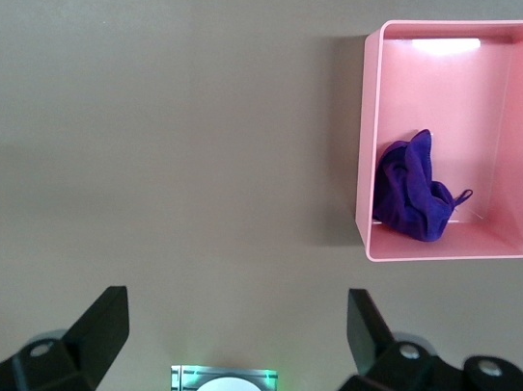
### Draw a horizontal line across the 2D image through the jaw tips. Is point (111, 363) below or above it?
Point (111, 363) appears below the jaw tips in the 2D image.

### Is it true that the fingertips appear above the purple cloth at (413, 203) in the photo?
No.

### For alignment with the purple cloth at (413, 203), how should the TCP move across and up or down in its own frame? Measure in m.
You'd move 0.222 m to the right and 0.042 m down.

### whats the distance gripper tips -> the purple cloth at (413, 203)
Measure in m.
It measures 0.424 m.

